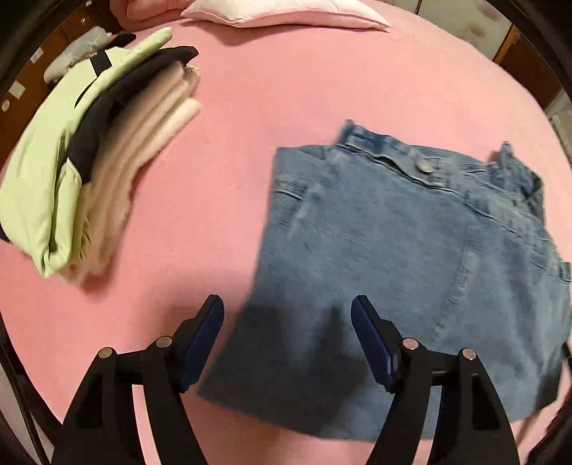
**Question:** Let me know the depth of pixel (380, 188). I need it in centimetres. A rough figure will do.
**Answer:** around 14 centimeters

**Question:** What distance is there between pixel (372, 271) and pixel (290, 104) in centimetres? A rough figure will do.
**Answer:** around 16 centimeters

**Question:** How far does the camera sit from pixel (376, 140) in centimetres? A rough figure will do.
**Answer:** around 15 centimeters

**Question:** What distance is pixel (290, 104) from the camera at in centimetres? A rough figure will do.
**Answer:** around 17 centimeters

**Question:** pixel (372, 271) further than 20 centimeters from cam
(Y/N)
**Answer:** N

